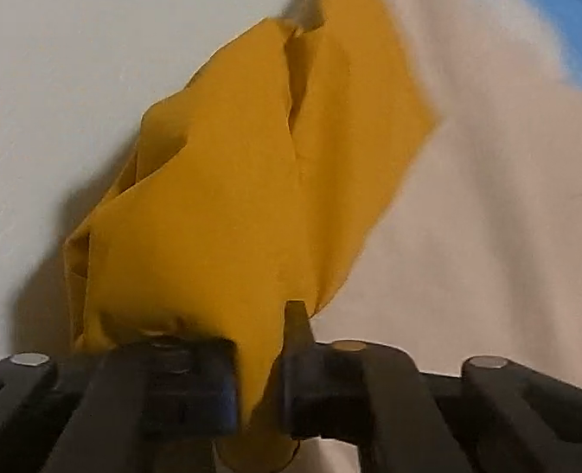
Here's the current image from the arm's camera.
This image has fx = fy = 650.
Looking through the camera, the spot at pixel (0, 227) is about 18.5 cm away.
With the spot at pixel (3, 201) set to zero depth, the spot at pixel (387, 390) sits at -9.6 cm.
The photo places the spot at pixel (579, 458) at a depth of 6.9 cm.
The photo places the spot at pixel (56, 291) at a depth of 18.9 cm.
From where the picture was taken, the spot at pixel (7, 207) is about 18.9 cm away.
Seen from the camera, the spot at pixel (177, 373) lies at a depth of 10.3 cm.
